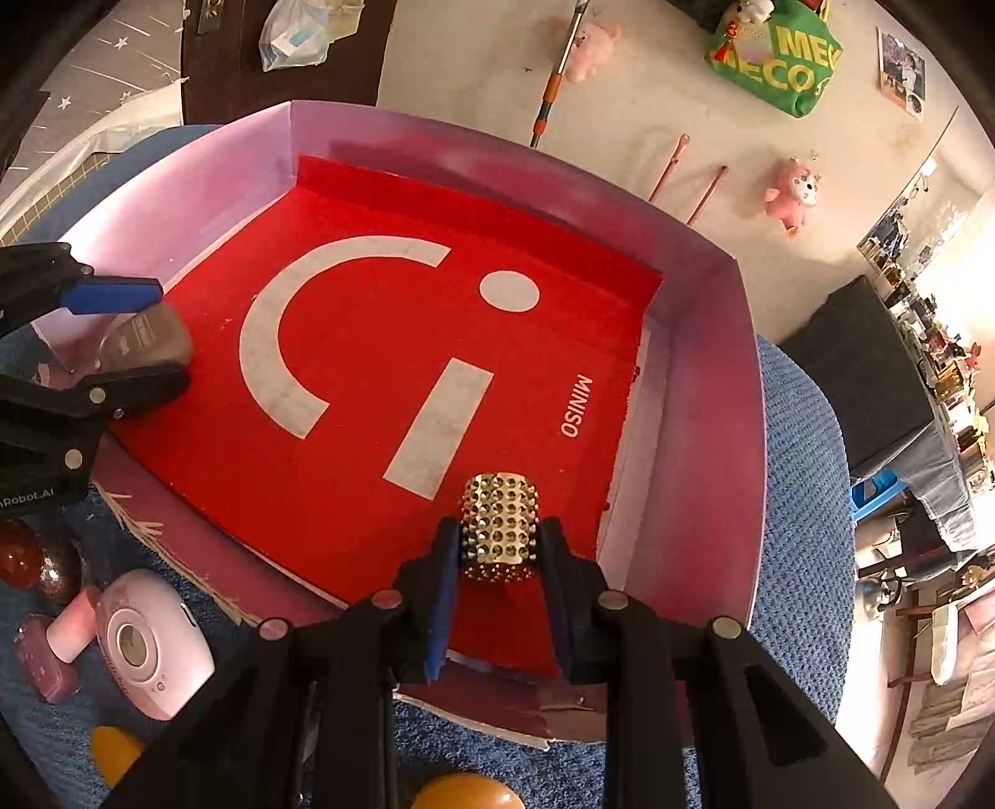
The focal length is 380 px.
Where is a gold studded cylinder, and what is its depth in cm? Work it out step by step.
Location: (499, 501)
Edges: (499, 581), (500, 472)
Size in pixels = sqrt((500 - 499)^2 + (581 - 472)^2) = 109 px
Physical size: about 3.5 cm
Depth = focal length * physical size / size in pixels = 380 * 3.5 / 109 = 12.2 cm
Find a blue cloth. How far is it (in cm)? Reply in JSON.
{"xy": [803, 610], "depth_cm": 15.6}
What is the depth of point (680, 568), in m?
0.11
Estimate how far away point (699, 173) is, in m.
0.86
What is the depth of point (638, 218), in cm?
17.5
